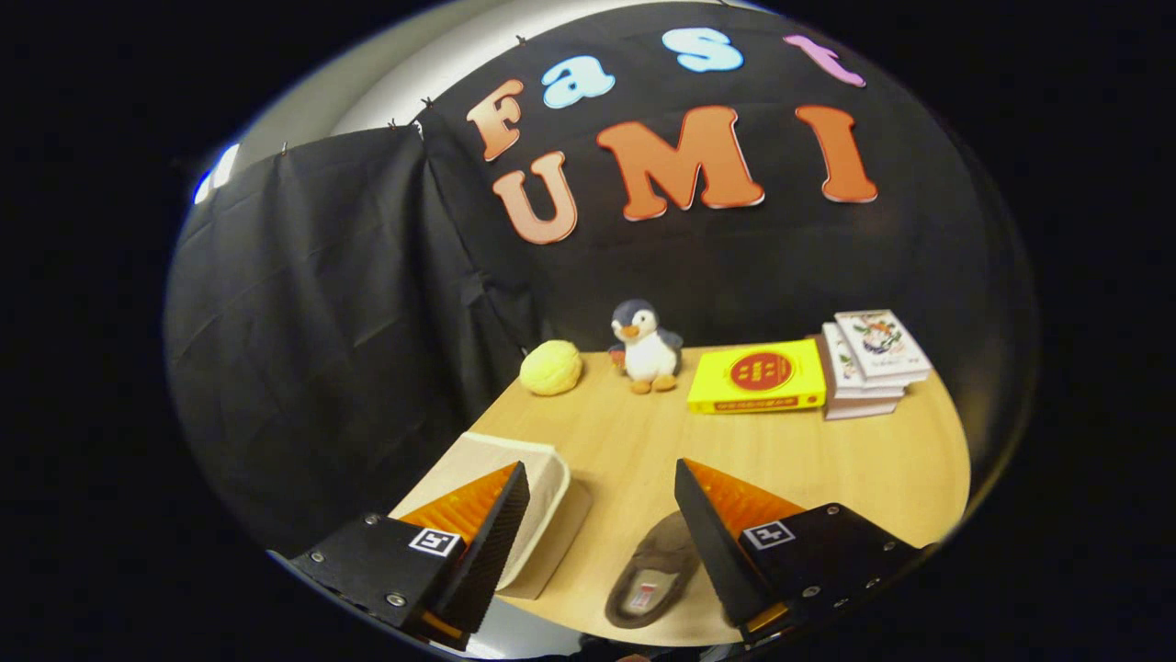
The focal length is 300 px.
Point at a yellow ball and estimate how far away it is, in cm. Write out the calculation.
Location: (552, 368)
Endpoints: (521, 384), (580, 354)
Size in pixels = sqrt((580 - 521)**2 + (384 - 354)**2) = 66 px
Physical size ~ 18.2 cm
Depth = focal length * physical size / size in pixels = 300 * 18.2 / 66 = 82.7 cm
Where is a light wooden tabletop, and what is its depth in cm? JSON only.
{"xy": [827, 469], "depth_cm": 33.2}
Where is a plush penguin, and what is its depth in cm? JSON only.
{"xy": [646, 347], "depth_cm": 67.7}
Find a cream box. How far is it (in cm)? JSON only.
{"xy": [537, 496], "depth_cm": 31.0}
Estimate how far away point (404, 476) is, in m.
0.834
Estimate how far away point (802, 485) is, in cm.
33.2
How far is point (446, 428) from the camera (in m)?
1.066
